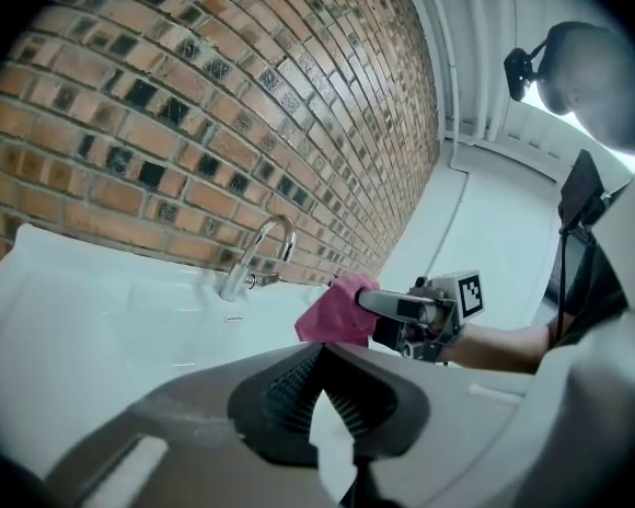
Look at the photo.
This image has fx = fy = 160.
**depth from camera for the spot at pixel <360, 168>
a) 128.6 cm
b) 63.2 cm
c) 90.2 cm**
b

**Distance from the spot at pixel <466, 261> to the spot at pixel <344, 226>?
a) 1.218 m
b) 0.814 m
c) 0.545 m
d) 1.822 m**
a

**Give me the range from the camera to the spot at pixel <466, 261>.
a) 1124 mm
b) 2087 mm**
a

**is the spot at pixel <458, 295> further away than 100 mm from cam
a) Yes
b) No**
a

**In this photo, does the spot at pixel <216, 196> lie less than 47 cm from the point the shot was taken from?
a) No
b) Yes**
b

